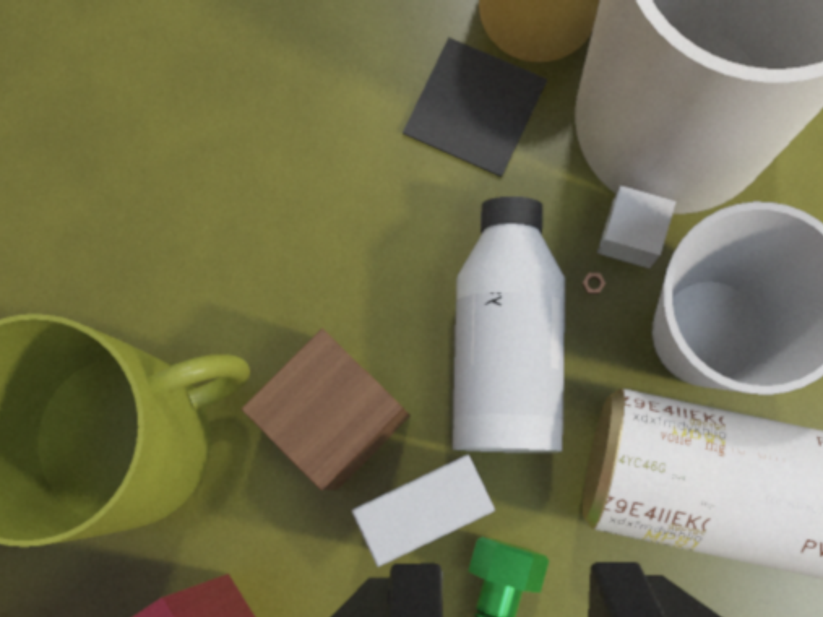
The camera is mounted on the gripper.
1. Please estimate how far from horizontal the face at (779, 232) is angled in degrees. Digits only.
82
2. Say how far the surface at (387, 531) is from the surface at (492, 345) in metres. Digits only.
0.096
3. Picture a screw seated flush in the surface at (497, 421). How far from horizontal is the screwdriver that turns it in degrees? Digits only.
78
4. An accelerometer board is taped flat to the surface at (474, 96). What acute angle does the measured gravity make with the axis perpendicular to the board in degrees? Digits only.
0
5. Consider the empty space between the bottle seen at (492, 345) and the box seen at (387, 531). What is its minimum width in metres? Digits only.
0.004
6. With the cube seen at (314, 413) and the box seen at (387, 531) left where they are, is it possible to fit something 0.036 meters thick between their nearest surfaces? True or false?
false
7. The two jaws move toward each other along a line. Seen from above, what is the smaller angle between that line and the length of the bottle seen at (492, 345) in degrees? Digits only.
88
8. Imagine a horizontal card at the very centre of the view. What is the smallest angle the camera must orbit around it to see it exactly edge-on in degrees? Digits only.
79
